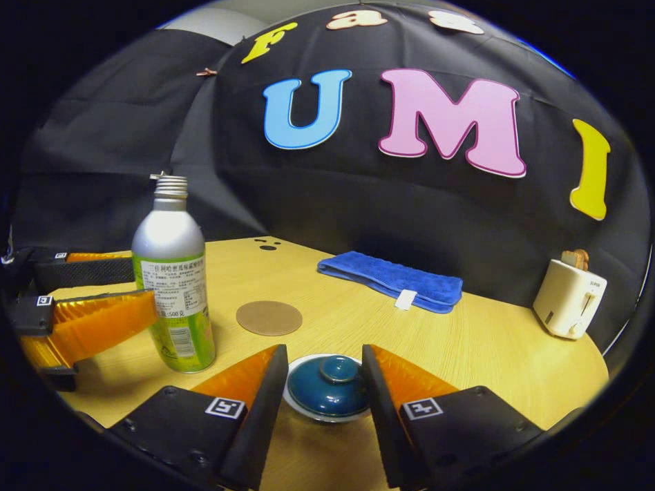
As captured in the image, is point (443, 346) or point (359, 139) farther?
point (359, 139)

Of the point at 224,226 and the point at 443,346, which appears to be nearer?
the point at 443,346

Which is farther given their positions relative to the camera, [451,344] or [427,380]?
[451,344]

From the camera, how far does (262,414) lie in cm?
6.3

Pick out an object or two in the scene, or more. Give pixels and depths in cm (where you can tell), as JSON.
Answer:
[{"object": "toaster", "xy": [571, 298]}, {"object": "blue cloth", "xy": [394, 277], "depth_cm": 51.7}, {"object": "teacup lid", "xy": [329, 384], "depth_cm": 11.7}, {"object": "round coaster", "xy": [269, 318], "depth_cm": 29.8}]

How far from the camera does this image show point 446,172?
1.501ft

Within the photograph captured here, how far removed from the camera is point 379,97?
0.471 meters

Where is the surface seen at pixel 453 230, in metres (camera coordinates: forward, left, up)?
(0.493, -0.317, 0.044)

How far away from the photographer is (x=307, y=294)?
16.24 inches

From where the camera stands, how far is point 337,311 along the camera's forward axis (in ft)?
1.172

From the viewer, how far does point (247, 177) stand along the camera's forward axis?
0.825 metres

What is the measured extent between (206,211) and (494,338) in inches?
42.32

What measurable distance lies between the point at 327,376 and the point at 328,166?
2.055 ft

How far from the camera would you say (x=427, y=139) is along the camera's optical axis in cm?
45.4

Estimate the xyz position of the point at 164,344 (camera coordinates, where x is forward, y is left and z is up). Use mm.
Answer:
(130, 136, -92)

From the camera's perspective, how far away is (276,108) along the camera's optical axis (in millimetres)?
638

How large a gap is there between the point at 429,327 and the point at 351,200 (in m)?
0.443

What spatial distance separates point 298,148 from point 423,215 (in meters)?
0.457
